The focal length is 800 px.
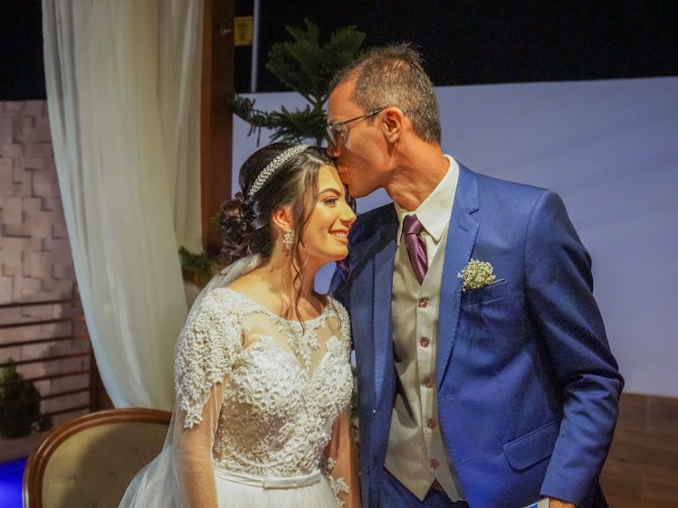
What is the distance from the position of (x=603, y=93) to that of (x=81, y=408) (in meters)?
3.56

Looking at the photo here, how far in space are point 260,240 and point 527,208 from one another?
25.1 inches

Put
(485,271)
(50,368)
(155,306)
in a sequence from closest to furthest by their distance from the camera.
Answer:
(485,271) → (155,306) → (50,368)

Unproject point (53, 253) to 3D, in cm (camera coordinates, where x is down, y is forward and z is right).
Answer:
(0, 506, -182)

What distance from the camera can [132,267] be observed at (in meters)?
3.17

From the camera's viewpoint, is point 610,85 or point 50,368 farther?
point 50,368

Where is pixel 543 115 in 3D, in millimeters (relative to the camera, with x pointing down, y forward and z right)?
(-597, 3453, 879)

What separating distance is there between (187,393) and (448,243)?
657 millimetres

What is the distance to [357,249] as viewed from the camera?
194 centimetres

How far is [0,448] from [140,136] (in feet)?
6.97

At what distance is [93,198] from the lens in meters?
3.11

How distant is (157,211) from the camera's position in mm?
3216

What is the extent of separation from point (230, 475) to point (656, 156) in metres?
2.30

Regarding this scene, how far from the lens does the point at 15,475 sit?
3963mm

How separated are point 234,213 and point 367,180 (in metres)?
0.35

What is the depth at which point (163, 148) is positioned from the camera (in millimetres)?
3339

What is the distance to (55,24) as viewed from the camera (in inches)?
121

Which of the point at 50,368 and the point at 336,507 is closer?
the point at 336,507

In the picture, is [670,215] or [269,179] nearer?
[269,179]

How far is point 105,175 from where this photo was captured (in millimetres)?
3101

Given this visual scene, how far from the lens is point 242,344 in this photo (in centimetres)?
181

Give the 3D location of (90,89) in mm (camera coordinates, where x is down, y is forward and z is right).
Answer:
(-635, 3062, -958)

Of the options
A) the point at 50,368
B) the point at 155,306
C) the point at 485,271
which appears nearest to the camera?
the point at 485,271
